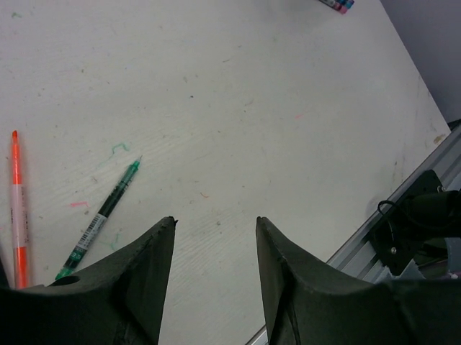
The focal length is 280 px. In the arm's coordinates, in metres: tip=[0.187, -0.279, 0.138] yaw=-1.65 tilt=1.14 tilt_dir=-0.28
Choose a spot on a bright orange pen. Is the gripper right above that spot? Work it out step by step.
Bright orange pen: pixel (18, 208)
Where the gripper would land: (167, 232)
Error right in the image ~ -0.120 m
Error up in the image ~ 0.016 m
Image right, in the arm's axes = (cos(yaw), sin(yaw)) = (cos(-1.65), sin(-1.65)) = (-0.079, -0.997)
Image up, in the arm's axes = (-sin(yaw), cos(yaw)) = (0.997, -0.079)
Move = error right * image right + error up * image up = -0.120 * (-0.079, -0.997) + 0.016 * (0.997, -0.079) = (0.025, 0.118) m
Goal = tip + move = (0.187, -0.279) + (0.025, 0.118) = (0.212, -0.161) m
Distance to move = sqrt(0.025**2 + 0.118**2) = 0.121 m
Lined up (within 0.02 m)? 0.121 >= 0.02, so no
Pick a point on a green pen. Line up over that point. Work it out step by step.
Green pen: pixel (101, 215)
Where the gripper would land: (167, 232)
Error right in the image ~ -0.059 m
Error up in the image ~ 0.012 m
Image right, in the arm's axes = (cos(yaw), sin(yaw)) = (cos(-1.65), sin(-1.65)) = (-0.079, -0.997)
Image up, in the arm's axes = (-sin(yaw), cos(yaw)) = (0.997, -0.079)
Move = error right * image right + error up * image up = -0.059 * (-0.079, -0.997) + 0.012 * (0.997, -0.079) = (0.017, 0.058) m
Goal = tip + move = (0.187, -0.279) + (0.017, 0.058) = (0.204, -0.221) m
Distance to move = sqrt(0.017**2 + 0.058**2) = 0.060 m
Lined up already (within 0.02 m)? 0.060 >= 0.02, so no
